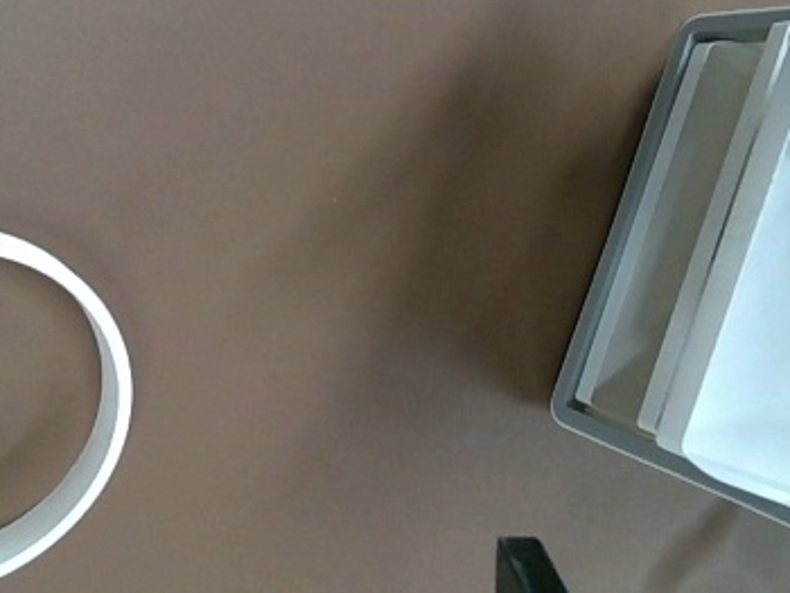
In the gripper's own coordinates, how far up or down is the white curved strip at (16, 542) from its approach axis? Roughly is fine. It's 4in down in the gripper's frame.
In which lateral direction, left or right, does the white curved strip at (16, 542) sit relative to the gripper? I'm going with left.
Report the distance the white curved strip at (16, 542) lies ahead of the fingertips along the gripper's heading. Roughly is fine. 9in ahead.
